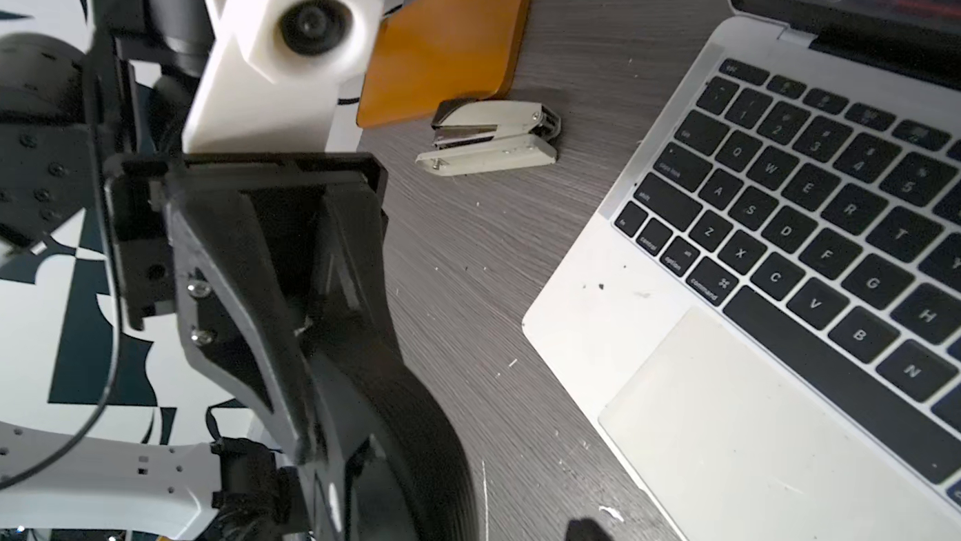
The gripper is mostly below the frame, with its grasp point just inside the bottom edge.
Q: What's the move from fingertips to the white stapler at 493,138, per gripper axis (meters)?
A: right by 0.047, up by 0.012 and forward by 0.325
